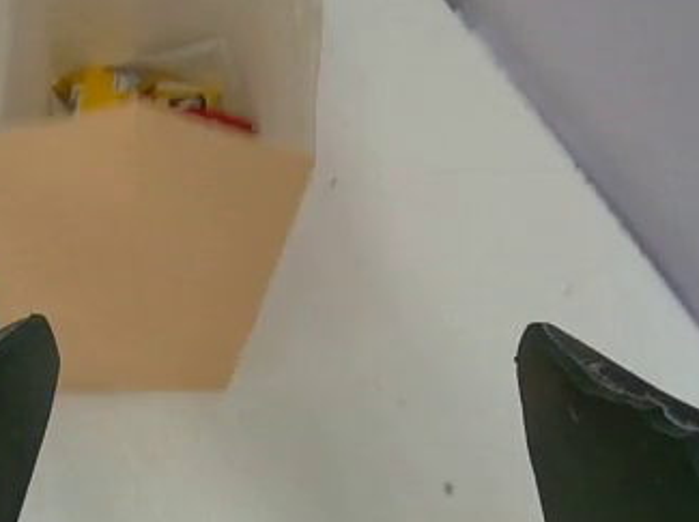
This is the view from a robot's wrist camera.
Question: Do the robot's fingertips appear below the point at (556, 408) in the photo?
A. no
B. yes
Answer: A

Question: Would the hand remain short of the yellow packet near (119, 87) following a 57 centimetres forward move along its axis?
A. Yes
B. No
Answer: B

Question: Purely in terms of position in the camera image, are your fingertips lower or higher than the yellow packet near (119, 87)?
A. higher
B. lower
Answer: B

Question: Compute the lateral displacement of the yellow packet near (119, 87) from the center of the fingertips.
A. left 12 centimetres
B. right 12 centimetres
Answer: A

